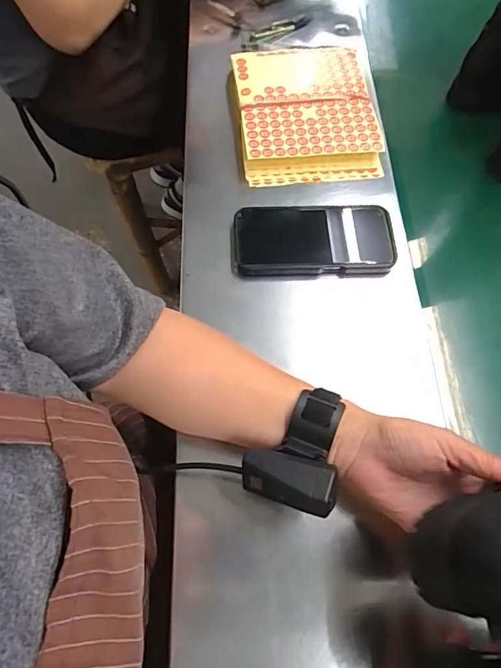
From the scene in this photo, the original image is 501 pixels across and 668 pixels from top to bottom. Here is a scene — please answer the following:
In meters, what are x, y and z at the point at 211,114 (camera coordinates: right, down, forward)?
(-0.064, -0.357, 0.734)

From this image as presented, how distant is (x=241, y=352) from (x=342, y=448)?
0.358 feet

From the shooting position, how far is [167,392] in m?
0.360

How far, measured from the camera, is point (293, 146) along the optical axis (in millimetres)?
515

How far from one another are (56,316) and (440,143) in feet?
2.045

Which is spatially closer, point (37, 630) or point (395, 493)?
point (37, 630)

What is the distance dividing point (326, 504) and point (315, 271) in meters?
0.242

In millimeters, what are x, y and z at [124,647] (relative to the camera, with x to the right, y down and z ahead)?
(-68, 169, 244)

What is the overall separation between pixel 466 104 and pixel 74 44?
1.766 ft

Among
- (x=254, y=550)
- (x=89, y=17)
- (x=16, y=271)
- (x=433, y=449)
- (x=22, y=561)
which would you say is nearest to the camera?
(x=22, y=561)

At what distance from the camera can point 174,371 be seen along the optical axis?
1.176 feet

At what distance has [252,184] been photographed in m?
0.522

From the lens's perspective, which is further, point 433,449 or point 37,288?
point 433,449

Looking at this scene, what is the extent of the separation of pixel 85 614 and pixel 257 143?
0.468 m

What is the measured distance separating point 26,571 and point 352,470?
21.8cm

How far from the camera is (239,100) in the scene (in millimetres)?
542

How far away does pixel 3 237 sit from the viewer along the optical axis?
0.237 metres

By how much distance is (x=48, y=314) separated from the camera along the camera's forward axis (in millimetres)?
272

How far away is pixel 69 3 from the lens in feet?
1.823

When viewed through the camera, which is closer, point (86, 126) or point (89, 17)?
point (89, 17)

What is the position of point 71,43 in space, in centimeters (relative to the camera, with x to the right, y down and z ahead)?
(-24.1, -39.1, 60.6)

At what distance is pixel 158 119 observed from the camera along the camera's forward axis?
2.509ft

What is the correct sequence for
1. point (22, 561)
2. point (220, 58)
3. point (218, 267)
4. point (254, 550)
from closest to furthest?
1. point (22, 561)
2. point (218, 267)
3. point (220, 58)
4. point (254, 550)
